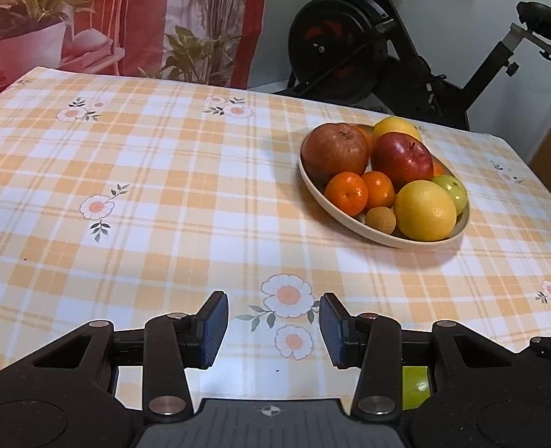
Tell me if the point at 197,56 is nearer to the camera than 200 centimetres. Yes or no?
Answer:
Yes.
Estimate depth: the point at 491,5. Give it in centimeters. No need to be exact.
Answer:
Approximately 101 centimetres.
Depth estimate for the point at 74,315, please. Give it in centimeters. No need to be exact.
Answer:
Approximately 21 centimetres.
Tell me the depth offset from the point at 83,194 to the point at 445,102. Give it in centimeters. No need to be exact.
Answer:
Approximately 83 centimetres.
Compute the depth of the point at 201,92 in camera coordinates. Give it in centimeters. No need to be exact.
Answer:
Approximately 46 centimetres.
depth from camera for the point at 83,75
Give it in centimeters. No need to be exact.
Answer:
Approximately 46 centimetres.
